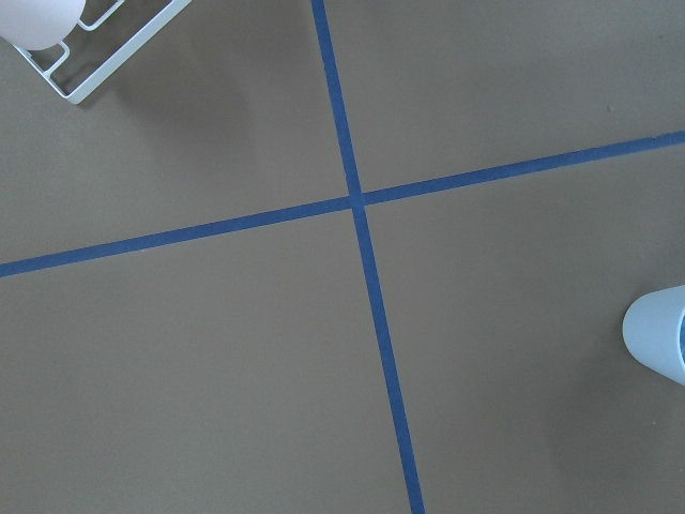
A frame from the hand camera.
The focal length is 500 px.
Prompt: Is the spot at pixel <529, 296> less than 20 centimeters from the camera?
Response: no

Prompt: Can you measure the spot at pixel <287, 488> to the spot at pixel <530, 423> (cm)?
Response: around 19 centimeters

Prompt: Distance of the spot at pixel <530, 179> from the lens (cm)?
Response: around 38 centimeters

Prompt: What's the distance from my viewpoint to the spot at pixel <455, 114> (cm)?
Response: around 39 centimeters

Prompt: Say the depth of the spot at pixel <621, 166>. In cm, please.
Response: around 38 centimeters

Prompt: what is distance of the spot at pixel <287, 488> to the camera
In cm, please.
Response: around 38 centimeters

